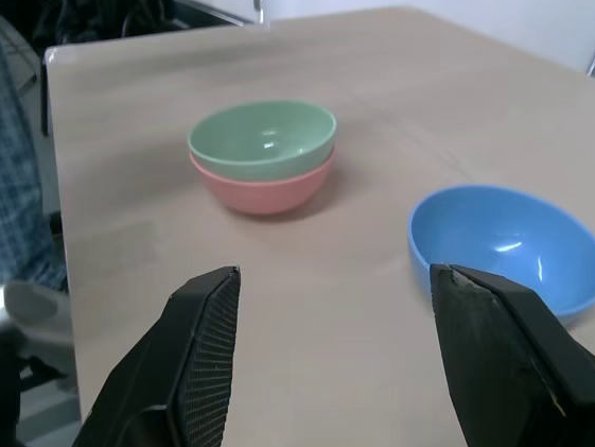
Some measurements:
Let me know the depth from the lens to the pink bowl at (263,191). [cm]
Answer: 33.1 cm.
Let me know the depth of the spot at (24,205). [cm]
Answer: 105.0 cm.
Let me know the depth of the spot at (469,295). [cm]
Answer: 8.2 cm.
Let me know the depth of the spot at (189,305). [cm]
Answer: 7.5 cm.
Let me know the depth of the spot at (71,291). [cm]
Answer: 31.6 cm.
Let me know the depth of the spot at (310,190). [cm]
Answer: 35.5 cm.
